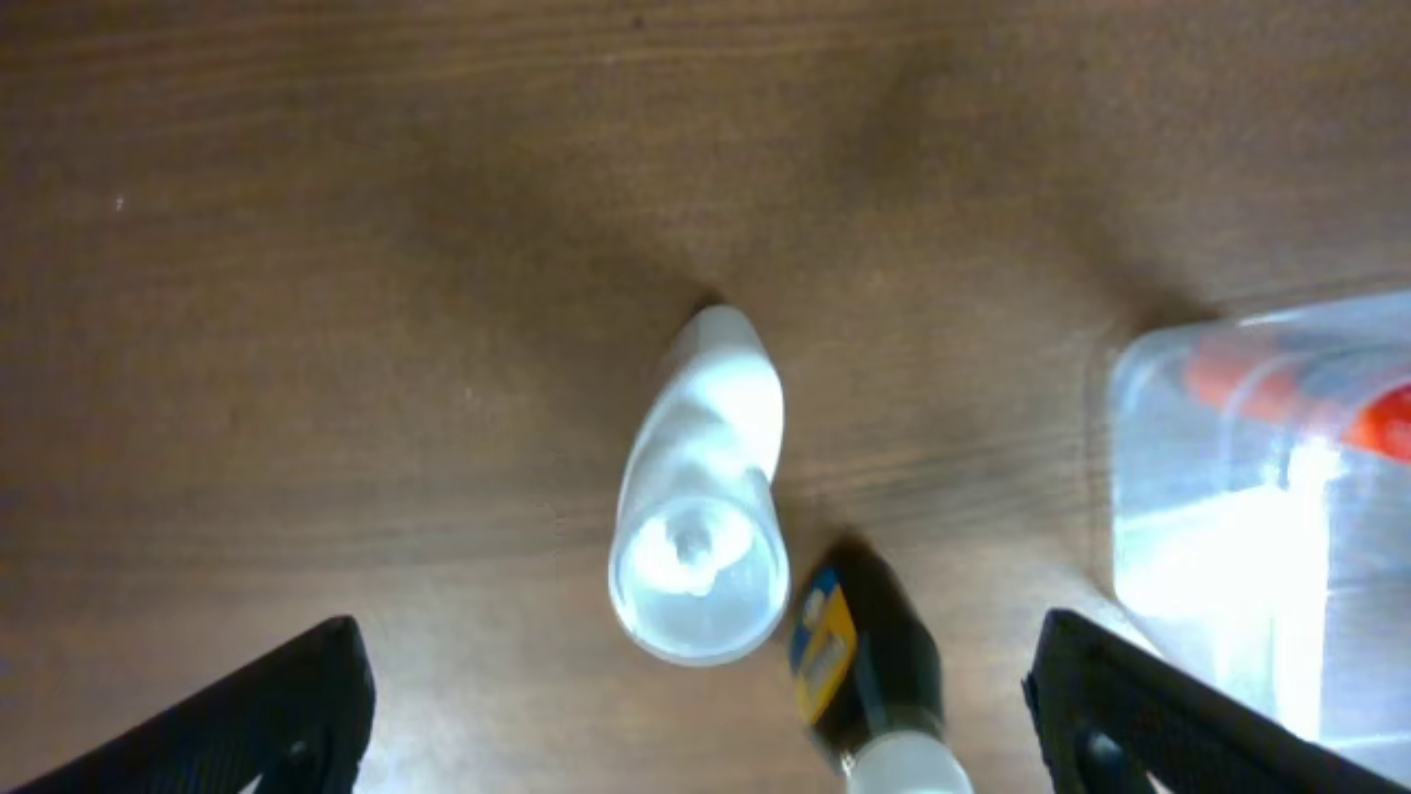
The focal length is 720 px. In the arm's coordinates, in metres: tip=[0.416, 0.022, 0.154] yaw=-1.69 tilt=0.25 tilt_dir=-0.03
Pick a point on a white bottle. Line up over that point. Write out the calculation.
White bottle: at (697, 565)
Going straight down, the gripper lands at: (705, 583)
Gap right in the image ≈ -0.001 m
Gap up in the image ≈ 0.003 m
Image right, in the arm's axes = (cos(yaw), sin(yaw)) = (cos(-1.69), sin(-1.69)) = (-0.119, -0.993)
Image up, in the arm's axes = (-sin(yaw), cos(yaw)) = (0.993, -0.119)
Move = gap right · image right + gap up · image up = -0.001 · (-0.119, -0.993) + 0.003 · (0.993, -0.119) = (0.003, 0.001) m
Goal = tip + move = (0.416, 0.022) + (0.003, 0.001) = (0.419, 0.023) m
Length of the move = √(0.003² + 0.001²) = 0.003 m
Already lined up (within 0.02 m)? 0.003 < 0.02, so yes
